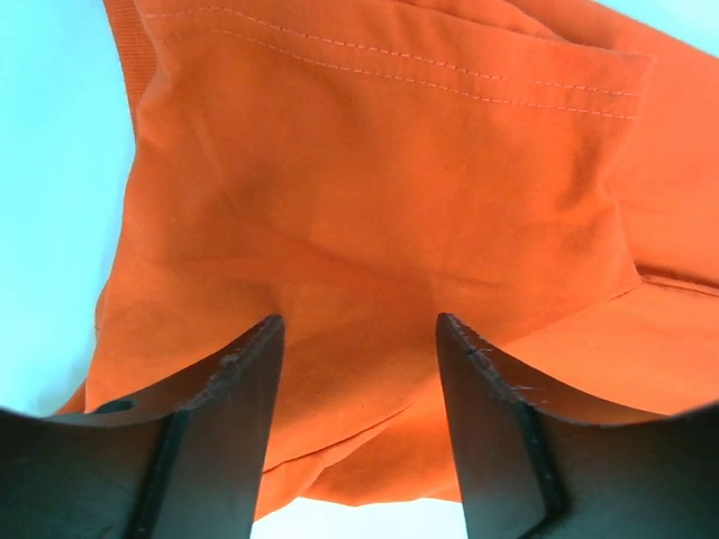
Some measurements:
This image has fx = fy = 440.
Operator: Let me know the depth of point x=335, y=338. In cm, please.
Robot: That's 15.9cm.
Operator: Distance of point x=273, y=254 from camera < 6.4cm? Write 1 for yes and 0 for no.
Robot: 0
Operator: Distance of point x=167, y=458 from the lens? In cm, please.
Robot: I'd say 6.2cm.
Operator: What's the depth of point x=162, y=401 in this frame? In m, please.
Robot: About 0.077m.
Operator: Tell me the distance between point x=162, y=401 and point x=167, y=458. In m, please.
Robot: The distance is about 0.018m.
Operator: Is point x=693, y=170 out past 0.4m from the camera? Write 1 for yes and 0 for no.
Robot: 0
